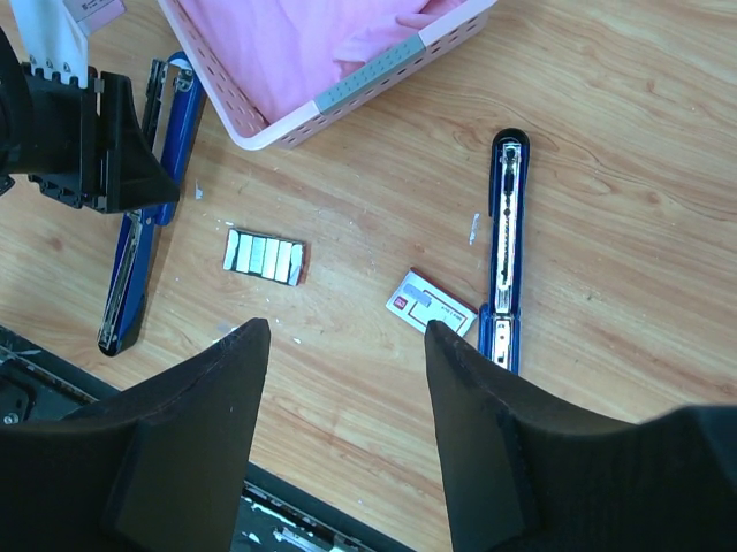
- Need depth of point (314, 251) from the camera. I need it in mm. Just the number.
= 403
- Farther one, point (487, 60) or point (264, 220)?
= point (264, 220)
- Range to point (366, 535)? I need it in mm. Just the number.
= 434
- I'd like to know the distance between point (366, 535) and point (416, 527). I need it in mm. Just the number.
= 54
